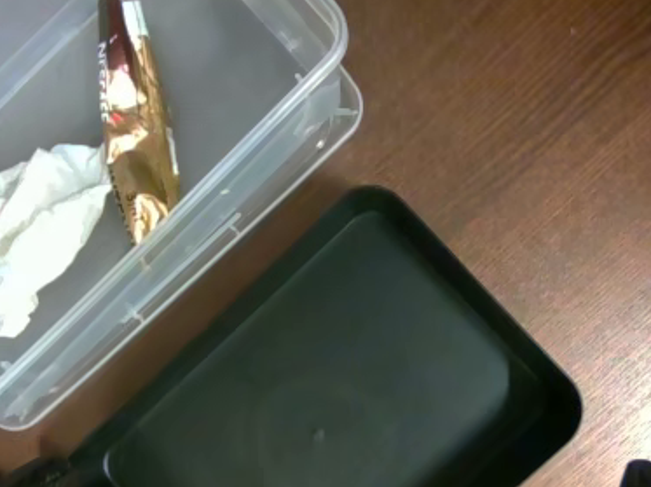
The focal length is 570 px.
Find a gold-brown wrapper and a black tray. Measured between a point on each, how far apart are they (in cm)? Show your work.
Gold-brown wrapper: at (140, 156), depth: about 33.4 cm
Black tray: at (360, 409), depth: about 36.0 cm
Gap across the image: about 20.3 cm
Depth gap = 36.0 - 33.4 = 2.6 cm
Distance = sqrt(gap across the image^2 + depth gap^2) = sqrt(20.3^2 + 2.6^2) = 20.5 cm
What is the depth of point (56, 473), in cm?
9.0
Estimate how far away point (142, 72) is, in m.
0.335
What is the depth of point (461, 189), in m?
0.359
